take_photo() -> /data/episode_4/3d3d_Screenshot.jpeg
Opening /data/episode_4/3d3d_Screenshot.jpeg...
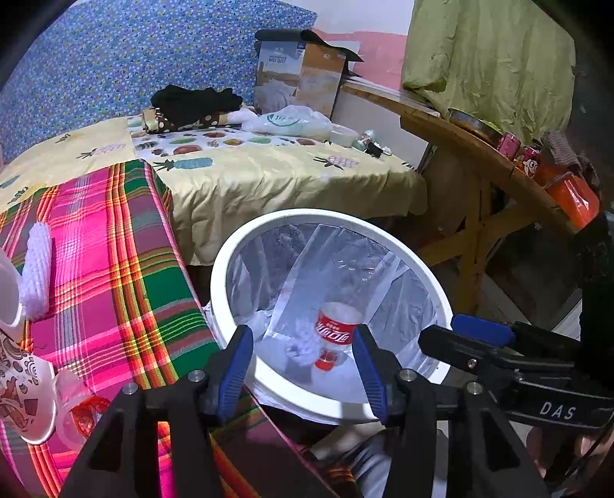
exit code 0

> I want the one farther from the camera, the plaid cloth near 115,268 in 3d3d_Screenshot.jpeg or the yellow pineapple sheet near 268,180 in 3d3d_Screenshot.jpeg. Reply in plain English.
Between the plaid cloth near 115,268 in 3d3d_Screenshot.jpeg and the yellow pineapple sheet near 268,180 in 3d3d_Screenshot.jpeg, the more distant from the lens is the yellow pineapple sheet.
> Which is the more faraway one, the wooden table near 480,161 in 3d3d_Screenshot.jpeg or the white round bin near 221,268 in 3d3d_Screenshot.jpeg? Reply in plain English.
Of the wooden table near 480,161 in 3d3d_Screenshot.jpeg and the white round bin near 221,268 in 3d3d_Screenshot.jpeg, the one with the larger depth is the wooden table.
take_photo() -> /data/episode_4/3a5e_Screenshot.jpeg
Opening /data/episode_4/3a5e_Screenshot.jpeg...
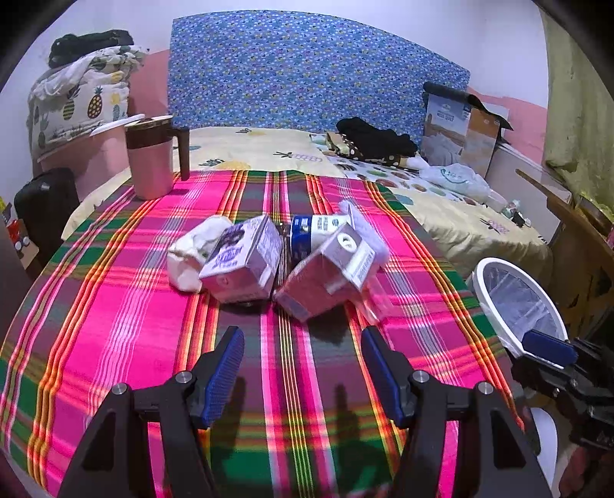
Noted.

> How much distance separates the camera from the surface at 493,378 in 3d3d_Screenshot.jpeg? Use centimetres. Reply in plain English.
The surface at 493,378 in 3d3d_Screenshot.jpeg has a depth from the camera of 7.3 centimetres.
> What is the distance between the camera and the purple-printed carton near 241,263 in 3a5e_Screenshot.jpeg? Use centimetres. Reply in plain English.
In camera coordinates, the purple-printed carton near 241,263 in 3a5e_Screenshot.jpeg has a depth of 16.5 centimetres.
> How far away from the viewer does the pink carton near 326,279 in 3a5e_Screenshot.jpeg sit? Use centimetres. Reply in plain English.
Along the camera's viewing axis, the pink carton near 326,279 in 3a5e_Screenshot.jpeg is 15.4 centimetres out.
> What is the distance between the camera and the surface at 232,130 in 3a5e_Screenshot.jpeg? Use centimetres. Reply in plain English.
From where the picture was taken, the surface at 232,130 in 3a5e_Screenshot.jpeg is about 109.5 centimetres away.
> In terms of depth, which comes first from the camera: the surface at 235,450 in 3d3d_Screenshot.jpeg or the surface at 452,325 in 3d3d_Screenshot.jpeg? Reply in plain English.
Between the surface at 235,450 in 3d3d_Screenshot.jpeg and the surface at 452,325 in 3d3d_Screenshot.jpeg, the one that comes first in depth is the surface at 235,450 in 3d3d_Screenshot.jpeg.
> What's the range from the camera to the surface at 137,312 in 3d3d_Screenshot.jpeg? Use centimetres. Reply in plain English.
The z-distance from the camera to the surface at 137,312 in 3d3d_Screenshot.jpeg is 14.1 centimetres.
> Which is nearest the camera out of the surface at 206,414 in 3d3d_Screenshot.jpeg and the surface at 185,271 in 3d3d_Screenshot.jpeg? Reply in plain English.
Looking at the surface at 206,414 in 3d3d_Screenshot.jpeg and the surface at 185,271 in 3d3d_Screenshot.jpeg, what sits nearer the lens is the surface at 206,414 in 3d3d_Screenshot.jpeg.
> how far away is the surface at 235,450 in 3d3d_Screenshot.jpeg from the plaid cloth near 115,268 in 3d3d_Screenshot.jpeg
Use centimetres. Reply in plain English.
The Euclidean distance from the plaid cloth near 115,268 in 3d3d_Screenshot.jpeg to the surface at 235,450 in 3d3d_Screenshot.jpeg measures 17.4 centimetres.
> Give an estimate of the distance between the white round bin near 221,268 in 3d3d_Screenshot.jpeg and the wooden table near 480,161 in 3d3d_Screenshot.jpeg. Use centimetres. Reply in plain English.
The actual distance between the white round bin near 221,268 in 3d3d_Screenshot.jpeg and the wooden table near 480,161 in 3d3d_Screenshot.jpeg is close to 54.2 centimetres.
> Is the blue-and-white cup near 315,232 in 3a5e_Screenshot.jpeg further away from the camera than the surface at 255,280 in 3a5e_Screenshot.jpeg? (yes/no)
Yes.
